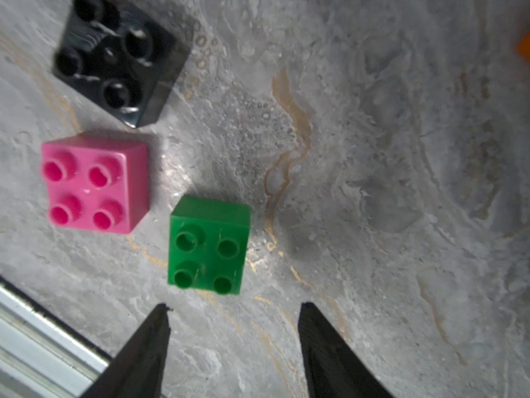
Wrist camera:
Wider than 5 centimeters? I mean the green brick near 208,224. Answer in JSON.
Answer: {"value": false}
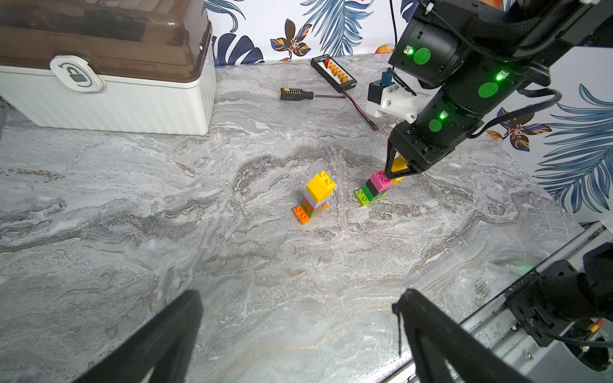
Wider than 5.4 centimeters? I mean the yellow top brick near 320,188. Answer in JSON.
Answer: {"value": false}
